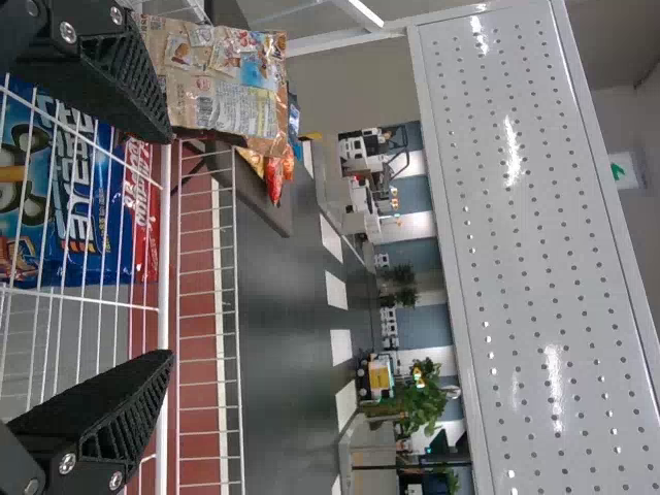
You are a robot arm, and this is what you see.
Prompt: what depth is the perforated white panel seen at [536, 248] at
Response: 0.43 m

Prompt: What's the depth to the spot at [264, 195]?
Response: 1.49 m

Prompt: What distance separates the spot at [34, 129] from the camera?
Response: 0.44 m

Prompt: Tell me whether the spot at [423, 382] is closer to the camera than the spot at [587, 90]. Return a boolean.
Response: false

